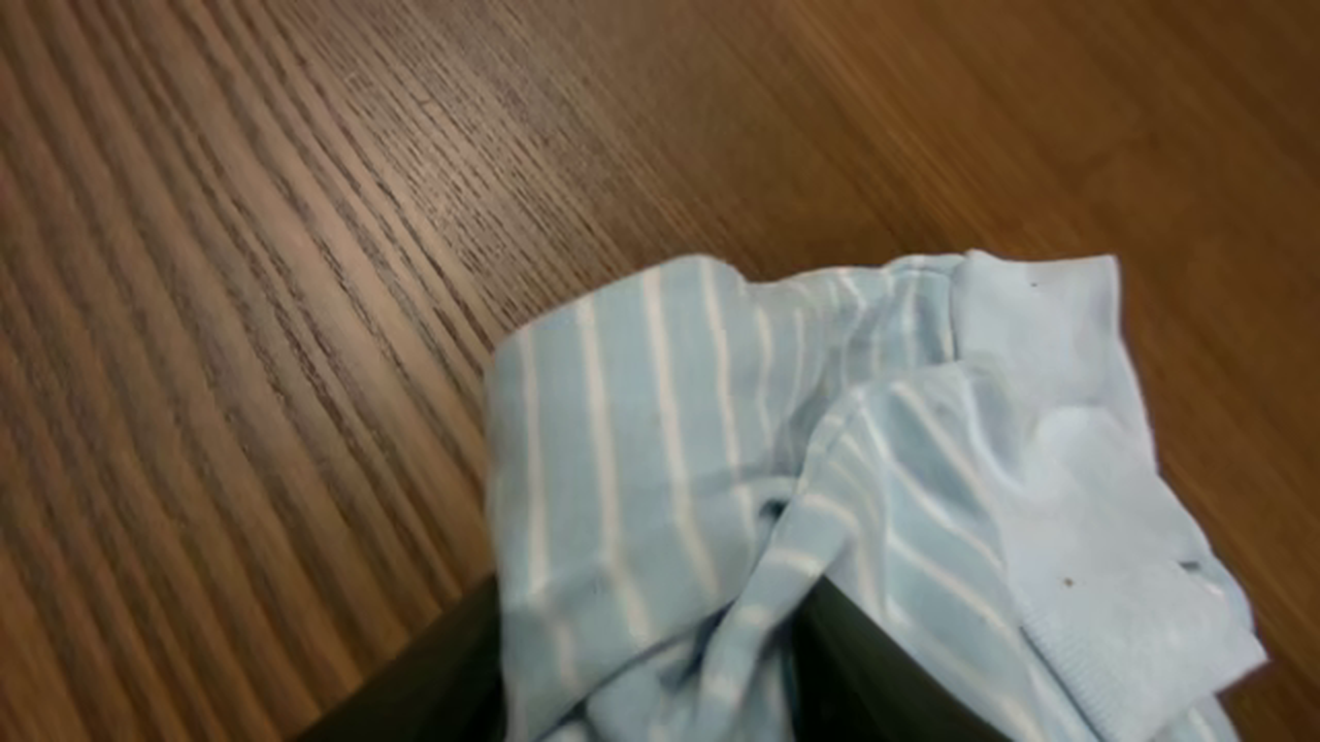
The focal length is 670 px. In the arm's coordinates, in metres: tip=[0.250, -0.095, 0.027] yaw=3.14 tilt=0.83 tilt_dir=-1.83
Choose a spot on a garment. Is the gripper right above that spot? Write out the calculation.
Garment: pixel (863, 429)
Where the gripper would land: (654, 609)
Gap right in the image ≈ 0.034 m
Gap up in the image ≈ 0.028 m
Image right, in the arm's axes = (cos(yaw), sin(yaw)) = (cos(3.14), sin(3.14)) = (-1.000, 0.002)
Image up, in the arm's axes = (-sin(yaw), cos(yaw)) = (-0.002, -1.000)
Move = gap right * image right + gap up * image up = 0.034 * (-1.000, 0.002) + 0.028 * (-0.002, -1.000) = (-0.034, -0.028) m
New position = tip + move = (0.250, -0.095) + (-0.034, -0.028) = (0.216, -0.123) m
Distance to move = sqrt((-0.034)^2 + (-0.028)^2) = 0.044 m
Lined up (within 0.02 m)? 0.044 >= 0.02, so no
